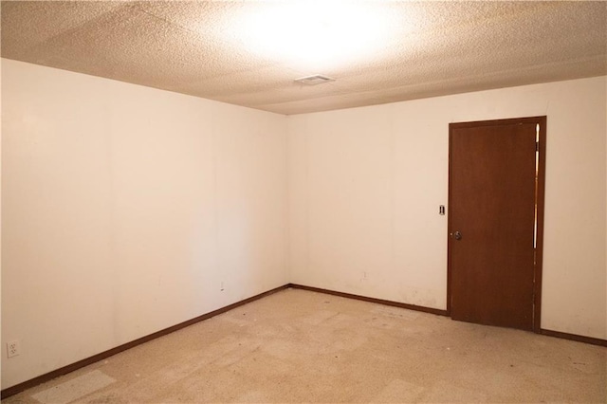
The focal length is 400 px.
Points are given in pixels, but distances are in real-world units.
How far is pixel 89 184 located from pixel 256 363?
203cm

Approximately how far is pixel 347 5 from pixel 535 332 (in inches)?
141

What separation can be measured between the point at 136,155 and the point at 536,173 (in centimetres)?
377

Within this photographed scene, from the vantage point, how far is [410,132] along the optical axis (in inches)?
178

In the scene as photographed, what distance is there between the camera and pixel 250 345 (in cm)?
364

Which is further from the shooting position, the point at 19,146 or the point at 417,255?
the point at 417,255

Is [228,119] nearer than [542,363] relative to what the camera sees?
No

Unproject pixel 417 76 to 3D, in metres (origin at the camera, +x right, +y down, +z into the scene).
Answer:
(0.97, -1.07, 3.39)

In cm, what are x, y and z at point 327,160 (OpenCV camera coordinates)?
(32, -54, 523)

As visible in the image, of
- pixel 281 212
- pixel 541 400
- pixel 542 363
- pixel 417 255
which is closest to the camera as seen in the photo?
pixel 541 400

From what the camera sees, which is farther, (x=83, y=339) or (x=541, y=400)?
(x=83, y=339)

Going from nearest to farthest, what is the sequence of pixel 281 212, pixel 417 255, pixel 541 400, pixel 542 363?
pixel 541 400 → pixel 542 363 → pixel 417 255 → pixel 281 212

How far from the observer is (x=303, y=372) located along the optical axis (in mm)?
3141

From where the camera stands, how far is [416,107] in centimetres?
446

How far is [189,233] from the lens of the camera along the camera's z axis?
4.17 meters

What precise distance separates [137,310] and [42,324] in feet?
2.64

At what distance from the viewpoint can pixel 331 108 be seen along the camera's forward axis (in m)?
4.98

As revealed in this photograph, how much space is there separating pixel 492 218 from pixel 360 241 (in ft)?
5.15

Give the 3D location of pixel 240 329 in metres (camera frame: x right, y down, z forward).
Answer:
(-0.64, 1.29, 4.04)

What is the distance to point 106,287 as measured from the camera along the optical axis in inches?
135

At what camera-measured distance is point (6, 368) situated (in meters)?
2.83

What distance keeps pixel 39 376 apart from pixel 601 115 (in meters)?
5.10

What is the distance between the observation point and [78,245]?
323 centimetres
